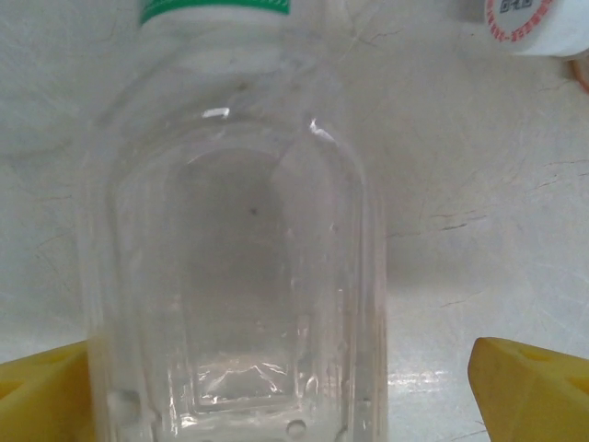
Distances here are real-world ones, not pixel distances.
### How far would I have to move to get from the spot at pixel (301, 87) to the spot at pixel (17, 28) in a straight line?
8.1 centimeters

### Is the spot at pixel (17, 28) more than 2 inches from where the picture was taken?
Yes

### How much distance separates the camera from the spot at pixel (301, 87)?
10.9 centimeters

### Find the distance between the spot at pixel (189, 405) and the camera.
11.6 centimeters

